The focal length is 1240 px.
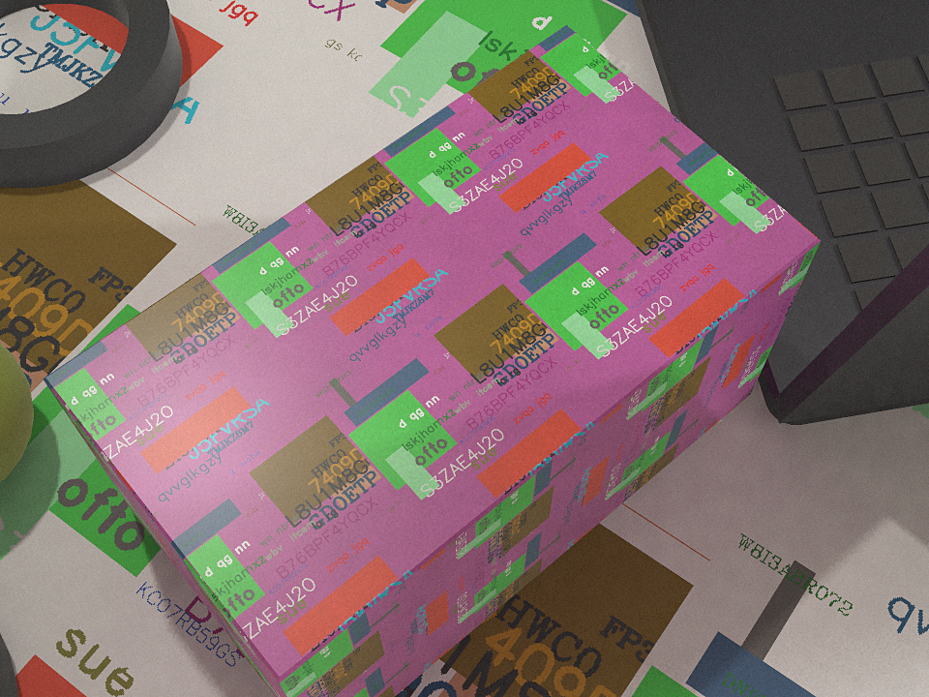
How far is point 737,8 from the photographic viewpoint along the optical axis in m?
0.488

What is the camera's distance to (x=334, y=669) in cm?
30.6

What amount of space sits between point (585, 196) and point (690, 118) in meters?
0.136

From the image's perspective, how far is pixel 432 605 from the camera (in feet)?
1.074

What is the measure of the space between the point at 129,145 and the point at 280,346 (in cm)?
18.2

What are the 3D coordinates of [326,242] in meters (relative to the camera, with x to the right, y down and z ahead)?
(-0.037, -0.029, 0.336)

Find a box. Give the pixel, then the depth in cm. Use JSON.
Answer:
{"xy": [440, 370], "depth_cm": 31.8}

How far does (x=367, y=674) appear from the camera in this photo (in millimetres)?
332

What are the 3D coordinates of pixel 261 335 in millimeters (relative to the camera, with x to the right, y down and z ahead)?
(-53, -3, 323)

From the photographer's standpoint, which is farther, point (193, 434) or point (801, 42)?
point (801, 42)

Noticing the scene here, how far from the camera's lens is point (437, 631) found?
1.158 feet

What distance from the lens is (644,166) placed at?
348mm

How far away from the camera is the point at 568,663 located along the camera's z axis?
0.380 meters

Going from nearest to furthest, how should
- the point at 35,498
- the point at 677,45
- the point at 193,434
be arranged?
the point at 193,434, the point at 35,498, the point at 677,45

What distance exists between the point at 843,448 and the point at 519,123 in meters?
0.158

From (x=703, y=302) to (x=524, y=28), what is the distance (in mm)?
211

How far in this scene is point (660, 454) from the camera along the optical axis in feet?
1.280

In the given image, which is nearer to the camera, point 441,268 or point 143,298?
point 441,268
